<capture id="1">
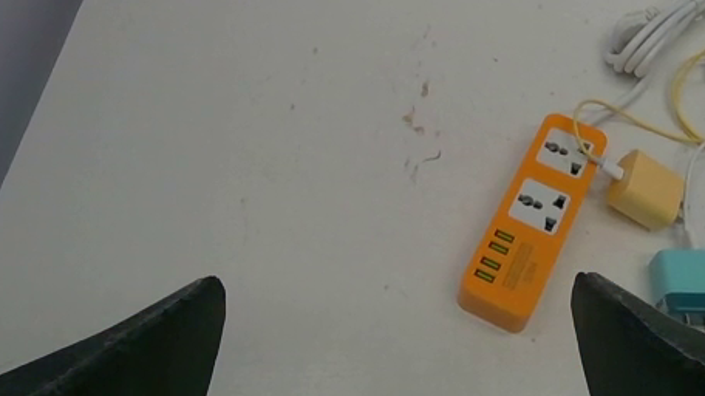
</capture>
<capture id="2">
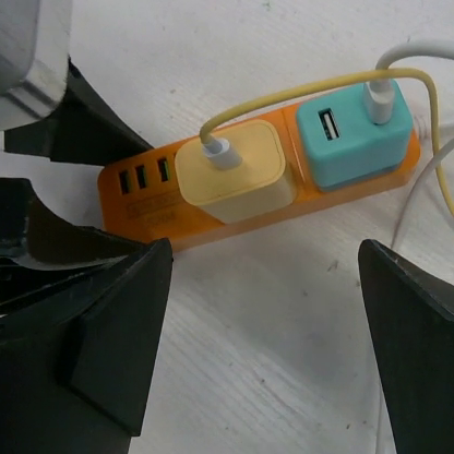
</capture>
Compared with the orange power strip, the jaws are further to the right in the image.
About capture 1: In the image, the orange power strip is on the right.
